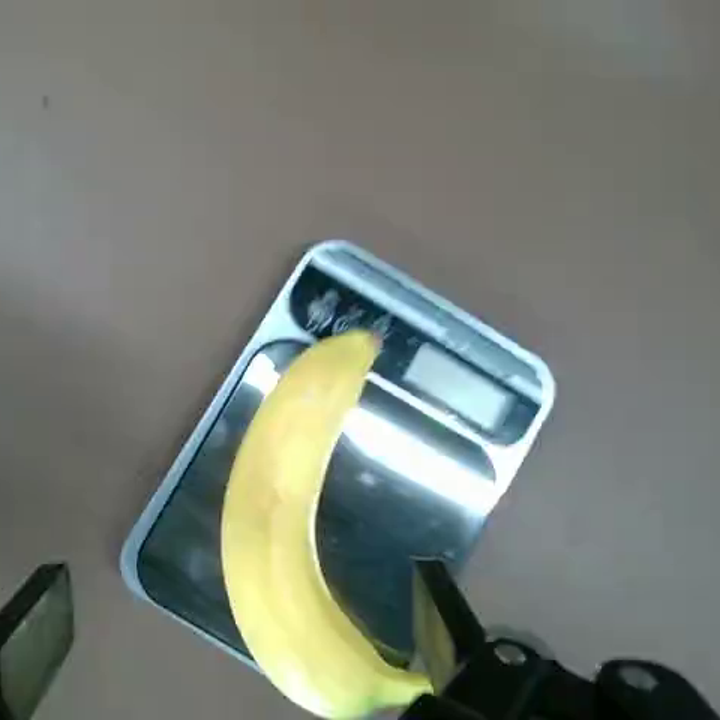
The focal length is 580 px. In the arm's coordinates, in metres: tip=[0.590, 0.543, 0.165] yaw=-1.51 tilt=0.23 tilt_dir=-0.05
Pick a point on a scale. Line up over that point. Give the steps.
Scale: at (458, 383)
Where the gripper would land: (254, 517)
Offset right in the image ~ 0.102 m
Offset up in the image ~ 0.058 m
Image right, in the arm's axes = (cos(yaw), sin(yaw)) = (cos(-1.51), sin(-1.51)) = (0.061, -0.998)
Image up, in the arm's axes = (-sin(yaw), cos(yaw)) = (0.998, 0.061)
Move = offset right * image right + offset up * image up = 0.102 * (0.061, -0.998) + 0.058 * (0.998, 0.061) = (0.064, -0.098) m
Goal = tip + move = (0.590, 0.543) + (0.064, -0.098) = (0.654, 0.445) m
Distance to move = sqrt(0.064**2 + (-0.098)**2) = 0.117 m
Lined up before moving (within 0.02 m)? 0.117 >= 0.02, so no
